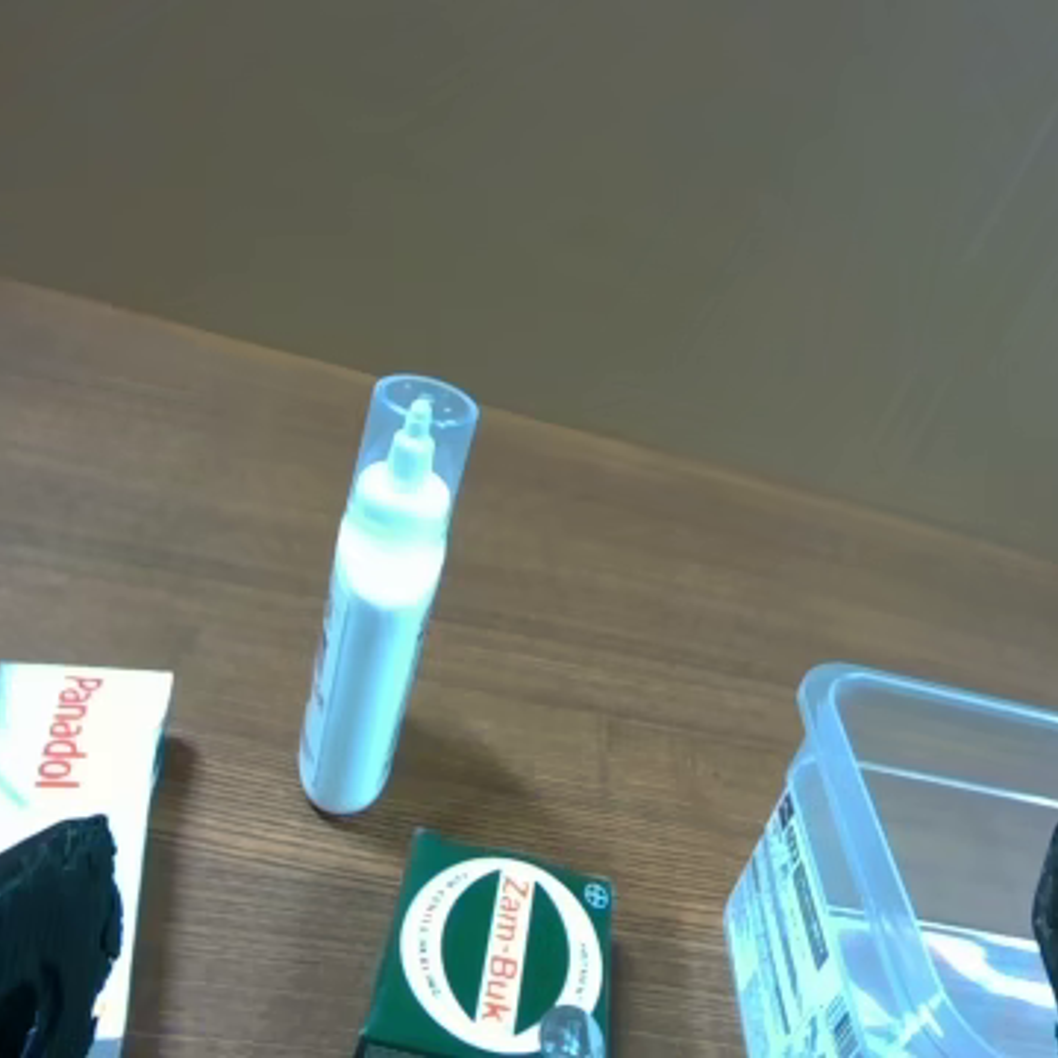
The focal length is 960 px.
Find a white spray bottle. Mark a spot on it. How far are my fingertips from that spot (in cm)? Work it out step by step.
Where the fingertips would meet: pixel (575, 868), depth ≈ 9.5 cm
White spray bottle: pixel (377, 601), depth ≈ 26.2 cm
Ahead = object depth − fingertip depth = 26.2 − 9.5 = 16.7 cm
Right of the fingertips ≈ -5.6 cm
Down from the fingertips ≈ -1.5 cm
Distance = √(ahead² + right² + down²) = √(16.7² + (-5.6)² + (-1.5)²) = 17.7 cm
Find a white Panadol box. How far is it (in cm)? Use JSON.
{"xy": [39, 780], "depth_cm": 24.8}
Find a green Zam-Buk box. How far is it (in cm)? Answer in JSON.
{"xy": [498, 947], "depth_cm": 25.3}
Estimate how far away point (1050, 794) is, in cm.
30.8
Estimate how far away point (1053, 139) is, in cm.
54.2
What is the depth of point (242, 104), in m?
0.523
